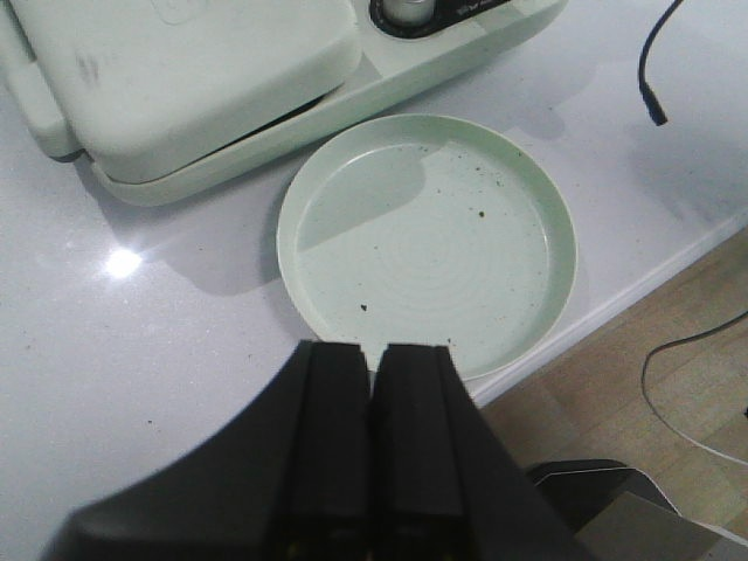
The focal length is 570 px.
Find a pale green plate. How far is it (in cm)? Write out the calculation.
Location: (424, 233)
Edges: (278, 231), (575, 258)
Apparent size = √((575 − 278)² + (258 − 231)²) = 298 px
Physical size ≈ 18.6 cm
Depth = focal length × physical size ÷ apparent size = 570 × 18.6 ÷ 298 = 35.6 cm
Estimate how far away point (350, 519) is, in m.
0.07
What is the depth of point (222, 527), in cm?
6.2
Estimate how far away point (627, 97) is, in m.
0.44
